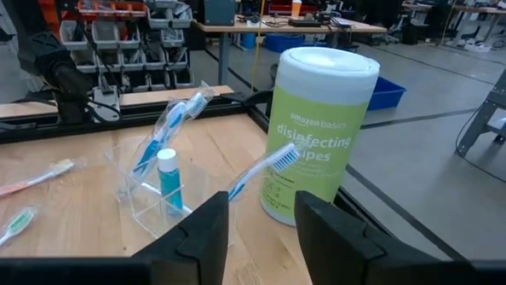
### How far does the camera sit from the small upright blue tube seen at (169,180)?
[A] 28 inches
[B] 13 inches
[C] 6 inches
B

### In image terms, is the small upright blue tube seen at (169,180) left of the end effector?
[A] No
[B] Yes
B

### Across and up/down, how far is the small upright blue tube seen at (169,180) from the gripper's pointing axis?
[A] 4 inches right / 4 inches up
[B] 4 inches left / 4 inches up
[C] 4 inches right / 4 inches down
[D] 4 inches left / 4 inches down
D

